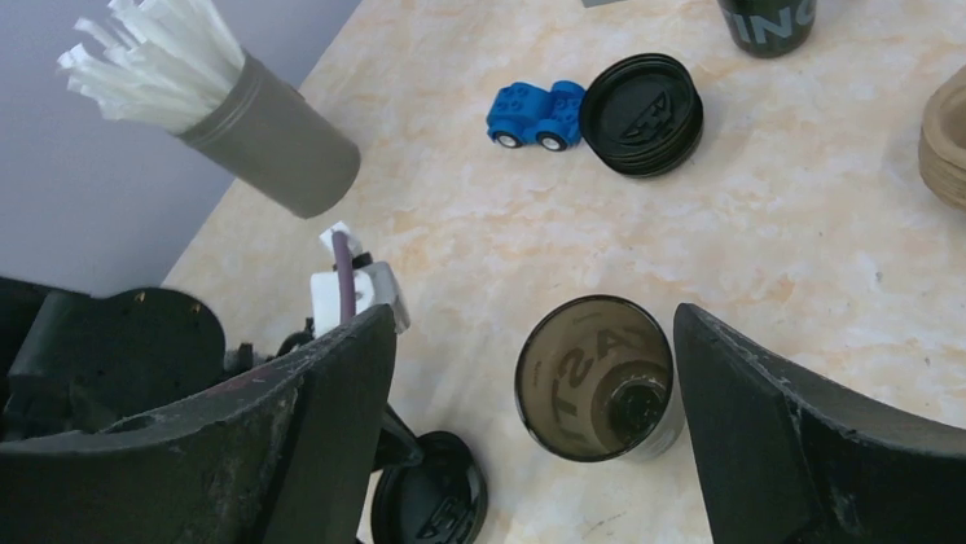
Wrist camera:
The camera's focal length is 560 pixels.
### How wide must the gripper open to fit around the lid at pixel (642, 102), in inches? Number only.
3.5

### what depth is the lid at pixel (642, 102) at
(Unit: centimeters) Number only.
44.0

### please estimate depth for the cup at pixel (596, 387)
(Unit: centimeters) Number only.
35.8

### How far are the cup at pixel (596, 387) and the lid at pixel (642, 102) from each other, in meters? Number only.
0.222

